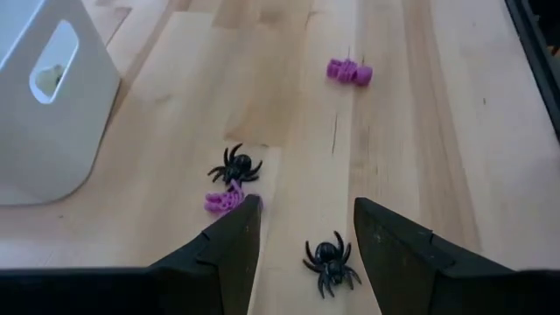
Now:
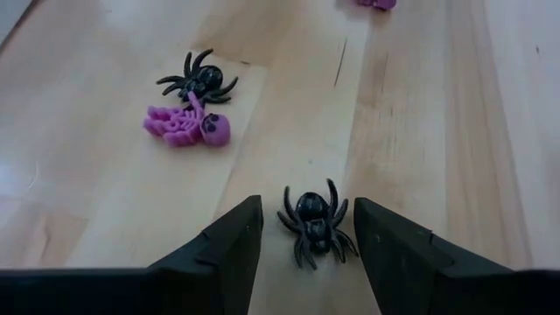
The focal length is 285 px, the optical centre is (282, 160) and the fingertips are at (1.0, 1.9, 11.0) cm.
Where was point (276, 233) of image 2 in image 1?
[303, 273]
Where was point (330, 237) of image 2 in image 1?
[342, 272]
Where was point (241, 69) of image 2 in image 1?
[262, 151]
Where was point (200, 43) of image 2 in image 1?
[230, 134]
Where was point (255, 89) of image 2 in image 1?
[275, 166]
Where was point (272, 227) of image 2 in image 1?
[301, 270]
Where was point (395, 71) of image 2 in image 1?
[376, 135]
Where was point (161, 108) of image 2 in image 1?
[214, 193]
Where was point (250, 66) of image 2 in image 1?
[269, 147]
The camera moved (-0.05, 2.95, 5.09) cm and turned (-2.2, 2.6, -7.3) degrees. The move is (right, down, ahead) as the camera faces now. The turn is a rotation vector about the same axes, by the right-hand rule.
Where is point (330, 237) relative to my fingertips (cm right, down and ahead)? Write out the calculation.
Match in image 1: (342, 272)
Lens distortion: small
Corrected for the turn = (342, 272) rotated by (2.2, -2.6, 7.3) degrees = (314, 265)
Shift in y = 265 − 237 = 28 px
Pixels from centre = 265 − 160 = 105 px
Depth = (focal length × move down − pixels from centre × move ahead) ÷ shift = (285 × 2.95 − 105 × 5.09) ÷ 28 = (840.75 − 534.45) ÷ 28 = 306.3 ÷ 28 = 10.9 cm
Right of the camera = (x − centre x) × depth ÷ focal length = (330 − 282) × 10.9 ÷ 285 = 1.8 cm
Down from the camera = (y − centre y) × depth ÷ focal length = (237 − 160) × 10.9 ÷ 285 = 2.9 cm
From the fingertips = (right, down, depth) − fingertips = (1.8, 2.9, 10.9) − (1.0, 1.9, 11.0) = (0.8, 1.0, -0.1) cm
Between the fingers? maybe
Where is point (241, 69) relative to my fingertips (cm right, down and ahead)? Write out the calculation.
Match in image 1: (262, 151)
Lens distortion: small
Corrected for the turn = (262, 151) rotated by (2.2, -2.6, 7.3) degrees = (251, 137)
Shift in y = 137 − 69 = 68 px
Pixels from centre = 137 − 160 = -23 px
Depth = (focal length × move down − pixels from centre × move ahead) ÷ shift = (285 × 2.95 − (-23) × 5.09) ÷ 68 = (840.75 − (-117.07)) ÷ 68 = 957.82 ÷ 68 = 14.1 cm
Right of the camera = (x − centre x) × depth ÷ focal length = (241 − 282) × 14.1 ÷ 285 = -2.0 cm
Down from the camera = (y − centre y) × depth ÷ focal length = (69 − 160) × 14.1 ÷ 285 = -4.5 cm
From the fingertips = (right, down, depth) − fingertips = (-2.0, -4.5, 14.1) − (1.0, 1.9, 11.0) = (-3.0, -6.4, 3.1) cm
Between the fingers? no
